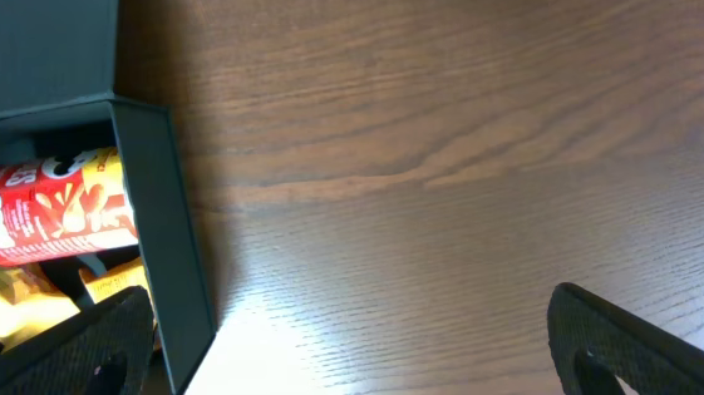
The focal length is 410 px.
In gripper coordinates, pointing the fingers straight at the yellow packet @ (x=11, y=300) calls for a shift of 8.4 inches left and 4.4 inches down.
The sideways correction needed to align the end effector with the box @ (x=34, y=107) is 6.4 inches left.
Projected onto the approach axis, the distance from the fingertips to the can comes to 4.5 inches.
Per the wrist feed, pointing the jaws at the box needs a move up.
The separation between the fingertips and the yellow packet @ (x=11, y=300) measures 10.7 inches.
